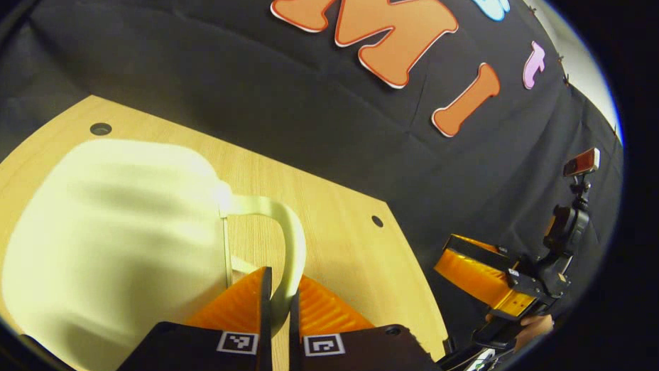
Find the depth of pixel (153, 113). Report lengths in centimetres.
45.6 centimetres
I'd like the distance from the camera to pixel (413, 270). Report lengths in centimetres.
69.4 centimetres
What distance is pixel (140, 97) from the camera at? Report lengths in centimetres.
39.9 centimetres
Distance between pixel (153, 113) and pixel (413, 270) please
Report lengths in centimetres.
97.9 centimetres
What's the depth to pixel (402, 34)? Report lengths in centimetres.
40.0 centimetres
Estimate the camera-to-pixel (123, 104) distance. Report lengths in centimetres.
39.9 centimetres
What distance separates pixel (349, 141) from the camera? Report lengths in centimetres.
65.2 centimetres
